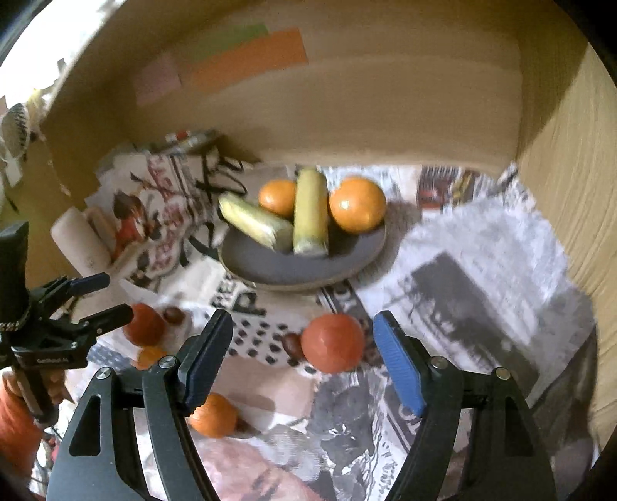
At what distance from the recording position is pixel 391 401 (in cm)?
13.7

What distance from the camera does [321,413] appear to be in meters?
0.14

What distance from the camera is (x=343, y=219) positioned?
250 millimetres

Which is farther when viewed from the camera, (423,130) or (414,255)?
(423,130)

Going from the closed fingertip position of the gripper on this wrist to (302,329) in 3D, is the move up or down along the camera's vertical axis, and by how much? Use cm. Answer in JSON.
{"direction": "down", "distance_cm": 2.7}

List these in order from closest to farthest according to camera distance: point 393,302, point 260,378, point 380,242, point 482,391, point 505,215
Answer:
point 482,391 → point 260,378 → point 393,302 → point 380,242 → point 505,215

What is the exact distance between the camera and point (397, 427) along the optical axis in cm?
12.0

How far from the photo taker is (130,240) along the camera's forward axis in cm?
37.7

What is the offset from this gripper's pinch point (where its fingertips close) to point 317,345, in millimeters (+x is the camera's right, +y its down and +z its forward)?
(9, 23, 21)

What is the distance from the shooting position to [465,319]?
16.9cm

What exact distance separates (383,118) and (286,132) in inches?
6.06

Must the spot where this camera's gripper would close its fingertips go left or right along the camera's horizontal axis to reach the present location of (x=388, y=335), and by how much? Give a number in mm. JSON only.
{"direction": "right", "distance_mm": 36}

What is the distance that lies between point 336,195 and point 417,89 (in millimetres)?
197

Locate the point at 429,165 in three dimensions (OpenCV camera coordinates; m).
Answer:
(0.194, -0.137, 0.307)

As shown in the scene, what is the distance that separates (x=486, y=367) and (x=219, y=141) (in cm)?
49.6

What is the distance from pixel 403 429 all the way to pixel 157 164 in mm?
434

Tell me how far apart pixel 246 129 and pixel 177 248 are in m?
0.23

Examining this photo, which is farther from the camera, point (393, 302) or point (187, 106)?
point (187, 106)

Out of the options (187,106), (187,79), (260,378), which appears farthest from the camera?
(187,106)

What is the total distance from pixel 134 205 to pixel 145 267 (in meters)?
0.13

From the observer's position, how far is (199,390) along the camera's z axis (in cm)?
6.8

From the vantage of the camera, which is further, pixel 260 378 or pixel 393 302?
pixel 393 302

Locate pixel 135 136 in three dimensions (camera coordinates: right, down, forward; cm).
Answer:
(-40.3, -28.8, 41.8)

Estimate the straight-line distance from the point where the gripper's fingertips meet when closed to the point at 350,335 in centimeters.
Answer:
4.1

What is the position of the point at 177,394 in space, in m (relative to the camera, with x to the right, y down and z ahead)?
(-0.040, 0.045, 0.060)

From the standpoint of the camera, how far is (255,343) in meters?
0.20

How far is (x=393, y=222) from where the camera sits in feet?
0.94
